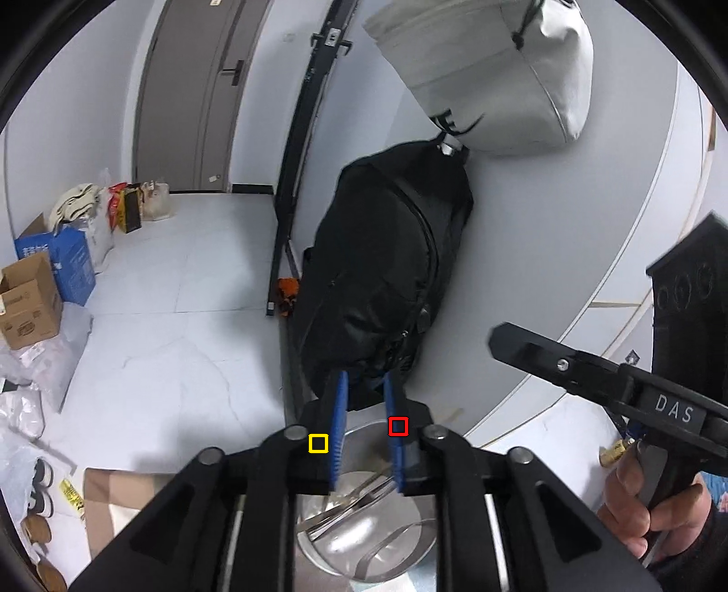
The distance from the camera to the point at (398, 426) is 9.1 centimetres.
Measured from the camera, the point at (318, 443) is 8.3 centimetres away.
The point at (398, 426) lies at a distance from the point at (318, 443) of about 2.8 centimetres.
